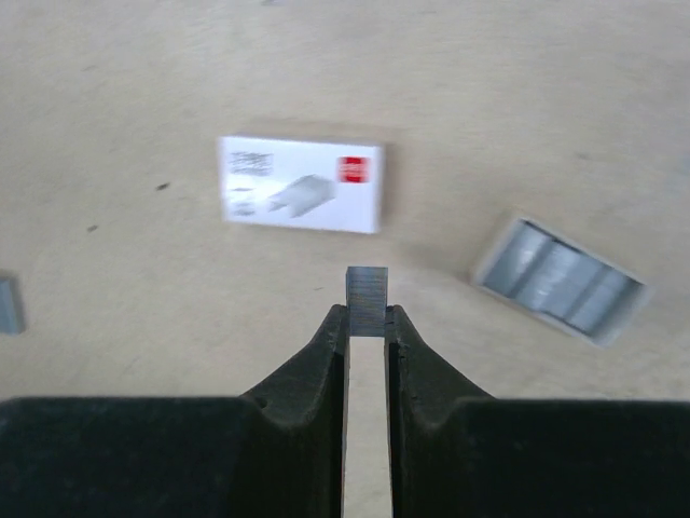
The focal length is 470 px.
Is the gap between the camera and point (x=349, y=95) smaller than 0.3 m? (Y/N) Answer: Y
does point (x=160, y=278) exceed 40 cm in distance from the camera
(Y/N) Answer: N
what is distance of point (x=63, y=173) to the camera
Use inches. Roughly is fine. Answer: 8
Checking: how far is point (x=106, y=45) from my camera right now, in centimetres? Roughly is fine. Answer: 17
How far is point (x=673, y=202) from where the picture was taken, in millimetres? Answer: 159
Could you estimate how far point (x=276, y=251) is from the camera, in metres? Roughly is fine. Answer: 0.19
